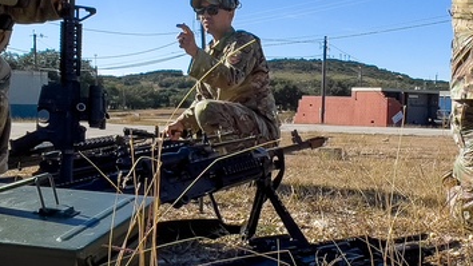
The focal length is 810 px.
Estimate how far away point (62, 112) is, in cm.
195.6
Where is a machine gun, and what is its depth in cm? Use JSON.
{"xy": [183, 173], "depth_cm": 188.1}
